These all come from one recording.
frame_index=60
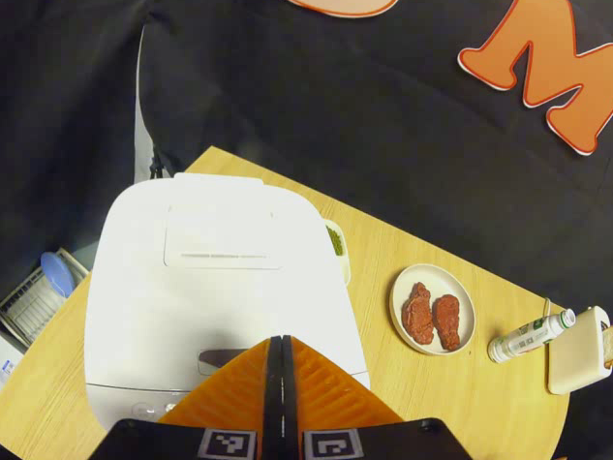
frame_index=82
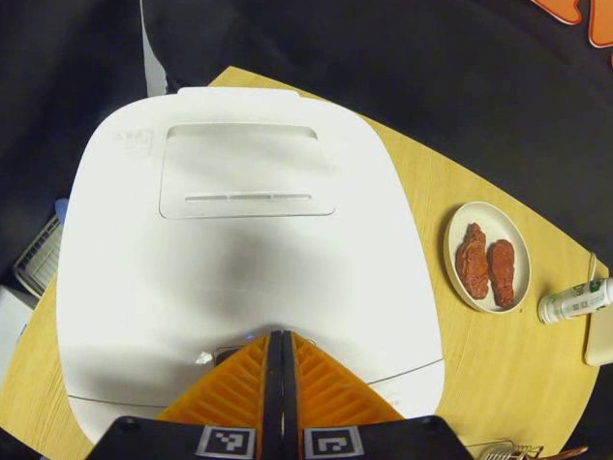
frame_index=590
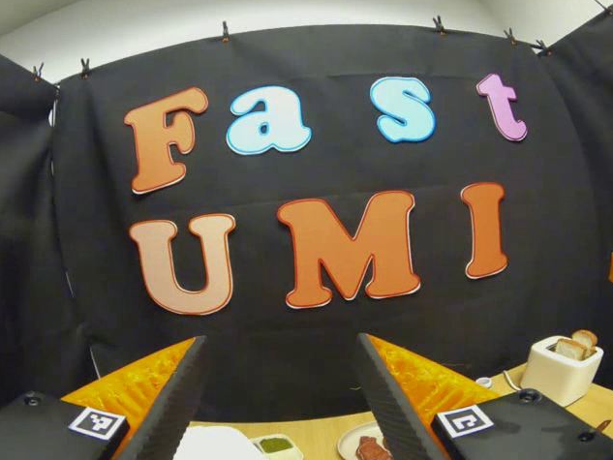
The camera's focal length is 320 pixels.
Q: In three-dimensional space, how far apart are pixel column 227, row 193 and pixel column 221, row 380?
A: 61.9 cm
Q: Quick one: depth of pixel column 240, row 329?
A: 78.7 cm
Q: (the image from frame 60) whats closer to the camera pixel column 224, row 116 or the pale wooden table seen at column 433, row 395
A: The pale wooden table seen at column 433, row 395
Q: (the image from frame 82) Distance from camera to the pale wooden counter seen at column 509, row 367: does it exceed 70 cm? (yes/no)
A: No
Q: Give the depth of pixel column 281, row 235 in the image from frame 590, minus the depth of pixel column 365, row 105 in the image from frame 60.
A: 22.9 cm
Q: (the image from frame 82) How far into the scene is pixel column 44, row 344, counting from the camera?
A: 23.9 cm
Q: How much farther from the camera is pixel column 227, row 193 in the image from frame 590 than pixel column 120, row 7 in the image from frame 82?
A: 37.7 cm
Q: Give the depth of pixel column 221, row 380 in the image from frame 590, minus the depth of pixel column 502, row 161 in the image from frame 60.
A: 27.7 cm
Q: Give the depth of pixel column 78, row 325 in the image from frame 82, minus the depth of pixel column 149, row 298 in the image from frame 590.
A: -69.9 cm
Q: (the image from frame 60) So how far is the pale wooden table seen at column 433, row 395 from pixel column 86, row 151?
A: 101.1 cm
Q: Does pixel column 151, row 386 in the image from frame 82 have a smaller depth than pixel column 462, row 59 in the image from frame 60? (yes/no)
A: Yes
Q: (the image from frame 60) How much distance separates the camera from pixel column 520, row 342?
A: 46.9 cm
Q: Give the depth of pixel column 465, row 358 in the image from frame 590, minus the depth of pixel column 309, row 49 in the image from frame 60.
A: 19.6 cm
